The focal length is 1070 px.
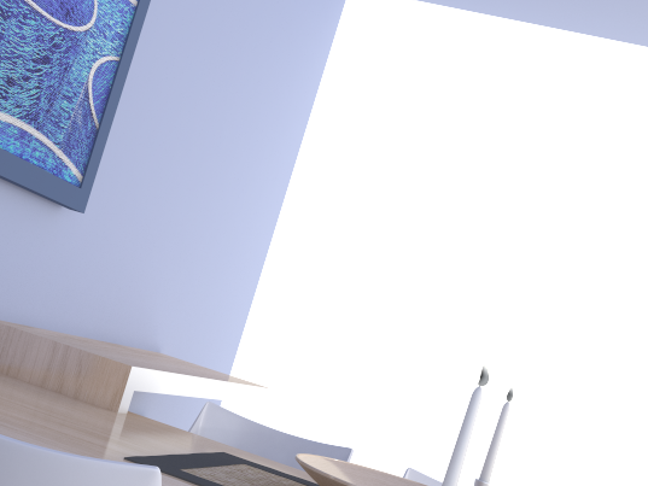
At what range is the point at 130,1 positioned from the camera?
2992 millimetres

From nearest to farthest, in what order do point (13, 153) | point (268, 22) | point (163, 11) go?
point (13, 153) < point (163, 11) < point (268, 22)

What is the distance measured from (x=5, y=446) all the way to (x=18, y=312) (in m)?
1.61

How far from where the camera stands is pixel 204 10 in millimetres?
3620

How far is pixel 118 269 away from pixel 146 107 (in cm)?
53

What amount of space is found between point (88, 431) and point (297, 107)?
2.85 m

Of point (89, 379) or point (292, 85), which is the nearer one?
point (89, 379)

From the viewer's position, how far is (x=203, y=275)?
4.22 m

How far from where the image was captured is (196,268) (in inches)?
163

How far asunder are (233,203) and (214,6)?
35.8 inches

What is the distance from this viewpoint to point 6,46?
8.16 feet

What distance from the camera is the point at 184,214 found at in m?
3.89

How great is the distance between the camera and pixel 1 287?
284 cm

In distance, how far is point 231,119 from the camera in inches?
161

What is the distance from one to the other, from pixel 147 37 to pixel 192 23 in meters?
0.31

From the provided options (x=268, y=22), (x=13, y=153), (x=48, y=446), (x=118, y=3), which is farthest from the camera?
(x=268, y=22)

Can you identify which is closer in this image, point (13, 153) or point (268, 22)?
point (13, 153)

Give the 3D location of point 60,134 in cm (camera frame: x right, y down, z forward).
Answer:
(-69, -28, 281)

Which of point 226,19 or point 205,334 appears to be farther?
point 205,334

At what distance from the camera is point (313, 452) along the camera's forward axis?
2898mm

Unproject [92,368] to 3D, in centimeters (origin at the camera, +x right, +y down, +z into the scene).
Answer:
(-59, 32, 267)

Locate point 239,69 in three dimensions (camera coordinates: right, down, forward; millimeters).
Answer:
(-316, -644, 4039)

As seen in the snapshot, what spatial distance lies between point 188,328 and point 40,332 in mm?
1346
